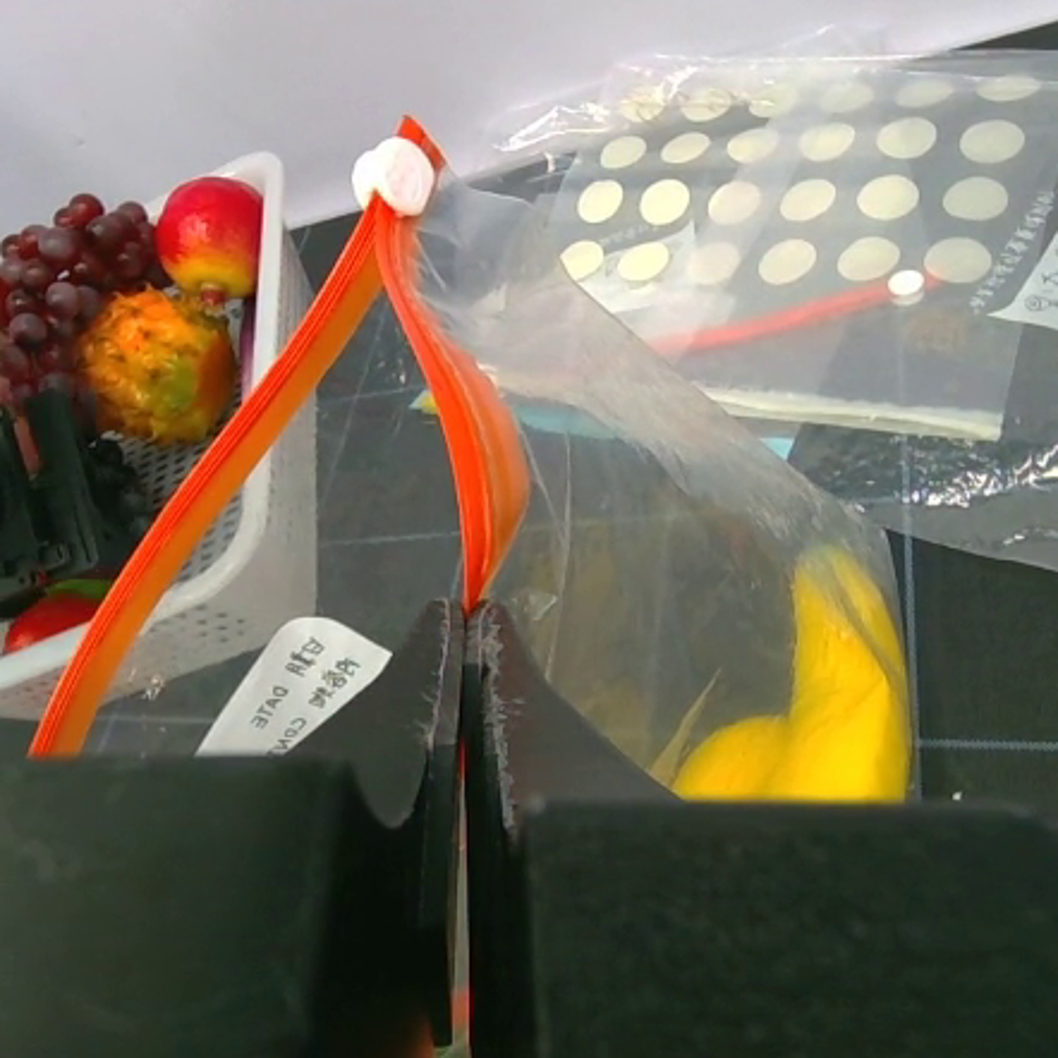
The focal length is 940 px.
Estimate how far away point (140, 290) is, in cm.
58.0
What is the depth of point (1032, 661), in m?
0.339
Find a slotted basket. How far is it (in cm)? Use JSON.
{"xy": [247, 580], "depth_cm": 41.5}
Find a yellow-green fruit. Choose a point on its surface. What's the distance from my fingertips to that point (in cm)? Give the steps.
Where the fingertips would meet: at (464, 634), depth ≈ 14.9 cm
Yellow-green fruit: at (156, 360), depth ≈ 55.9 cm
Ahead = object depth - fingertip depth = 55.9 - 14.9 = 41.0 cm
Right of the fingertips ≈ -19.2 cm
Down from the fingertips ≈ -11.4 cm
Distance = √(ahead² + right² + down²) = √(41.0² + (-19.2)² + (-11.4)²) = 46.7 cm
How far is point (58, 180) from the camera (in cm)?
78.2
